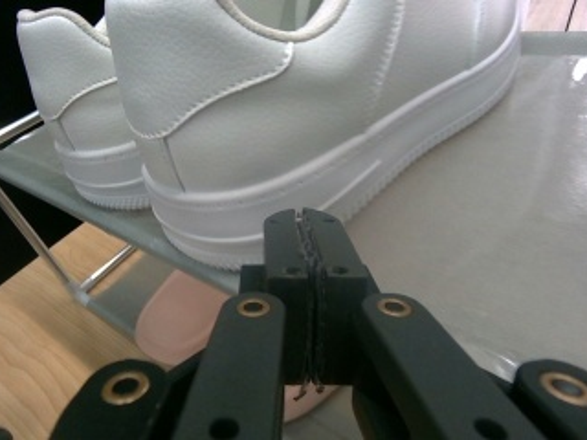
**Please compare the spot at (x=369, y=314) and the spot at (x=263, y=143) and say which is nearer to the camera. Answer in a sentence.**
The spot at (x=369, y=314) is nearer the lens.

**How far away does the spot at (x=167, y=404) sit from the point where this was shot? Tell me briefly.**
Close to 2.2 inches.

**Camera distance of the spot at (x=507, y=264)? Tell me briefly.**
Around 5.8 inches.

